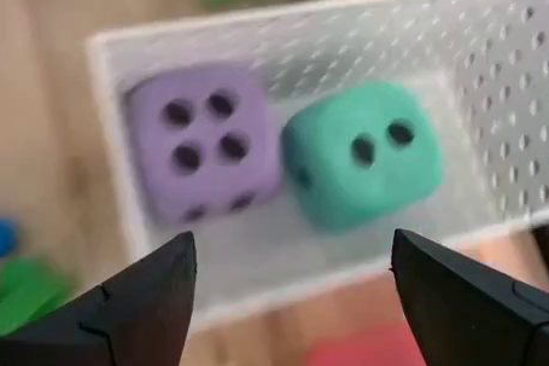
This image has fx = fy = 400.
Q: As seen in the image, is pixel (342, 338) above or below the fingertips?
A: Below
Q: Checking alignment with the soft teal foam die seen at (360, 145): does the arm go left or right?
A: Right
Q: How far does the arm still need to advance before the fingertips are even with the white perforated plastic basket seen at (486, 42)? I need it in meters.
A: 0.226 meters
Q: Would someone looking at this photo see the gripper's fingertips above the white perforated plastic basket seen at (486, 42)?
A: No
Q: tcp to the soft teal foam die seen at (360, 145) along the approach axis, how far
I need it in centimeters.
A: 13.3 centimeters
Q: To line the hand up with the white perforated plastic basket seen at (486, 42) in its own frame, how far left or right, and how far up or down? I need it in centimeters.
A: Right by 15.8 centimeters, up by 5.5 centimeters
